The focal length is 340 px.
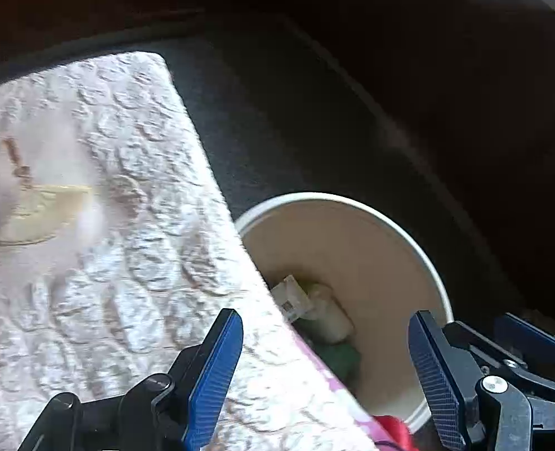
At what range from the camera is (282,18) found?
55.05 inches

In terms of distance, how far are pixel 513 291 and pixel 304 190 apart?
867 millimetres

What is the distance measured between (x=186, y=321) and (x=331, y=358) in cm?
34.0

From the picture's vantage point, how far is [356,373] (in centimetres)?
45.3

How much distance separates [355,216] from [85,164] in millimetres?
275

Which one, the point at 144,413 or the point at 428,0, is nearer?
the point at 144,413

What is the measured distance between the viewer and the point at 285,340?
7.12 inches

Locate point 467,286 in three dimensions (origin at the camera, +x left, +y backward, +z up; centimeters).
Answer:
(-62.3, -100.0, -20.1)

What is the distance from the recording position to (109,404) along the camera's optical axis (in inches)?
2.84

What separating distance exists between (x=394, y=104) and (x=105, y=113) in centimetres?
118.6

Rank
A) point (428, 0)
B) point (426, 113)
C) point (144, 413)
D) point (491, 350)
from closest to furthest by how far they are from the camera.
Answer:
point (144, 413) → point (491, 350) → point (428, 0) → point (426, 113)

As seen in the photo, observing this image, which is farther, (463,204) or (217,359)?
(463,204)

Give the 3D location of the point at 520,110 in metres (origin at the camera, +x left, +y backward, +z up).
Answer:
(-0.731, -0.818, 0.368)

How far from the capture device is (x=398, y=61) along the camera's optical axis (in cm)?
111.2

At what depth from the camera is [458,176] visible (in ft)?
3.604

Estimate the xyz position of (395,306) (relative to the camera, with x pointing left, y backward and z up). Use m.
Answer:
(-0.150, -0.414, -0.105)

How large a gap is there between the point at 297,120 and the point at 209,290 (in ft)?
3.442

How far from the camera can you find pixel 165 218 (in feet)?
0.667

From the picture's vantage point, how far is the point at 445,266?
3.315 feet

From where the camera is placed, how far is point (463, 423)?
0.060 meters

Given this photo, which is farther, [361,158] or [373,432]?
[361,158]

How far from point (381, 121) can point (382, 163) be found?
22.7cm

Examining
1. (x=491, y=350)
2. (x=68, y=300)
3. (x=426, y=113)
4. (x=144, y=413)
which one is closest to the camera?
(x=144, y=413)
